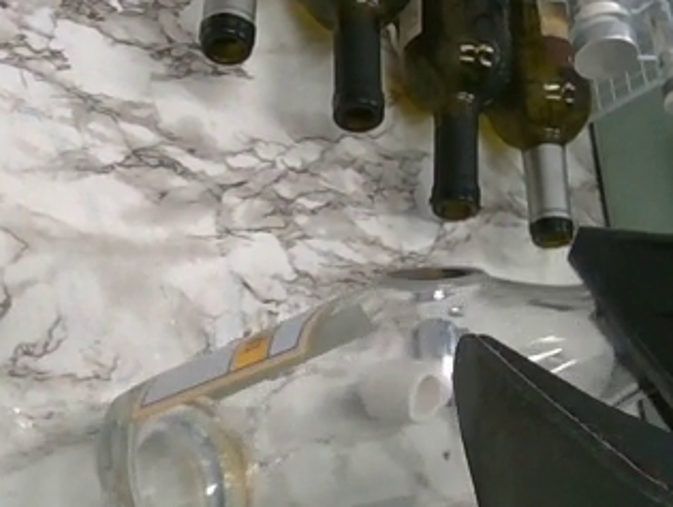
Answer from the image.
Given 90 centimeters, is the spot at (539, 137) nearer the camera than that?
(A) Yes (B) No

(A) Yes

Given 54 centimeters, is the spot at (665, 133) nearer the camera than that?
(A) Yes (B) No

(B) No

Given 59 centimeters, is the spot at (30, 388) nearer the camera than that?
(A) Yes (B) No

(A) Yes

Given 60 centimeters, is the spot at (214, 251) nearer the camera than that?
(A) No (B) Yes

(B) Yes

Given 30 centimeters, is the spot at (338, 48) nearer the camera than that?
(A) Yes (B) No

(B) No

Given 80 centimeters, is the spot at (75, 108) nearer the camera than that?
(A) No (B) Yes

(B) Yes

